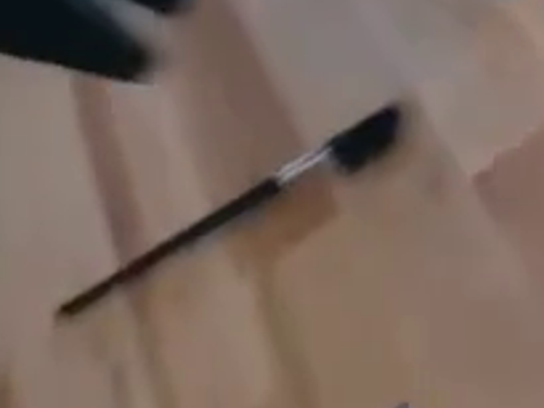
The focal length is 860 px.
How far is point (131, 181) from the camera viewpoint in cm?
36.9

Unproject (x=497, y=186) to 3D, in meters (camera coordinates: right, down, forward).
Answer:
(0.073, -0.006, 0.273)

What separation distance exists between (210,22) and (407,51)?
0.106 m

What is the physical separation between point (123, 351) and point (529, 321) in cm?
15.1

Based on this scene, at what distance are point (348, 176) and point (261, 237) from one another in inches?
1.51

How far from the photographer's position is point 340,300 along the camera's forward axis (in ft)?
0.923

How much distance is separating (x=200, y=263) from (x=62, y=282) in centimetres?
6.6

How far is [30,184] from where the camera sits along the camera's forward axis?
1.320 ft

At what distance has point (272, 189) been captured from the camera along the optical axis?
0.322 m

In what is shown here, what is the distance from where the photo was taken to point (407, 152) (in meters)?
0.300

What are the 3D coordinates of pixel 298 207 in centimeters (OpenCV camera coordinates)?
(1.1, 0.2, 31.3)

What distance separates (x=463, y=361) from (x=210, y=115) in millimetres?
164

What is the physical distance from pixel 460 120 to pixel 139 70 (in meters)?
0.115

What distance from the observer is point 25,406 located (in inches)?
13.08

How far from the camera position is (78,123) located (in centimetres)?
40.8

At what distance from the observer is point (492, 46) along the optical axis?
30.6cm

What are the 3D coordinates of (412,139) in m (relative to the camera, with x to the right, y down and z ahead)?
(0.050, -0.023, 0.302)

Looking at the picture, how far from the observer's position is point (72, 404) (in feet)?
1.051
